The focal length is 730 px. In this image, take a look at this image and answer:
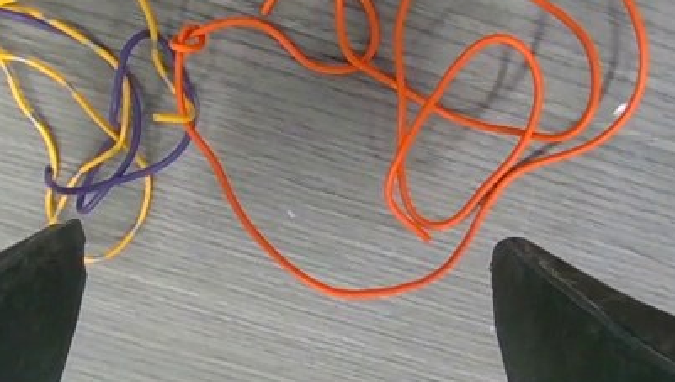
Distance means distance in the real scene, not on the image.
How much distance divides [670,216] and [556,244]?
0.105ft

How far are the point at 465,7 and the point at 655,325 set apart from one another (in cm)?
10.5

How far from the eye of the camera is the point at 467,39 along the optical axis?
7.26 inches

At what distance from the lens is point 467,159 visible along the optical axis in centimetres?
19.8

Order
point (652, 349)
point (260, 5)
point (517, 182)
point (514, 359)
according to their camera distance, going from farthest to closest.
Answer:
point (517, 182) > point (260, 5) > point (514, 359) > point (652, 349)

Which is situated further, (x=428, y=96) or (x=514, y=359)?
(x=428, y=96)

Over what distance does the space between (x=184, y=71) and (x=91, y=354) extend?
3.76 inches

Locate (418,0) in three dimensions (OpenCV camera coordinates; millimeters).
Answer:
(20, -47, 180)

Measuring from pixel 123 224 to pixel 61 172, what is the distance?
0.022 meters

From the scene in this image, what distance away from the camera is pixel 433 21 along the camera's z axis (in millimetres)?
182

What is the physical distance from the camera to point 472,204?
0.203 metres

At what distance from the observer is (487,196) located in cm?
20.2

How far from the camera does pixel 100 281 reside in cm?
20.8

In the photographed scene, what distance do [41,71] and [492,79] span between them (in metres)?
0.116

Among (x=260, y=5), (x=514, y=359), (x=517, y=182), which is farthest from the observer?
(x=517, y=182)

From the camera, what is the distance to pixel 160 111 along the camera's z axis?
18.8 centimetres

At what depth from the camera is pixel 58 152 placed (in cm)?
19.1

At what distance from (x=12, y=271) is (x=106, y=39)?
0.276 ft

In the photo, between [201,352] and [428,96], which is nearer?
[428,96]

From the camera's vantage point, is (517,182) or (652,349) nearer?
(652,349)

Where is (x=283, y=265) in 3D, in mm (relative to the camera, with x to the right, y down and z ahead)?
(-16, 21, 208)

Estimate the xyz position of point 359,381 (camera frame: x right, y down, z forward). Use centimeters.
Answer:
(0.6, 5.8, 22.6)

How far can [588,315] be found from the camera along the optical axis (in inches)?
4.04
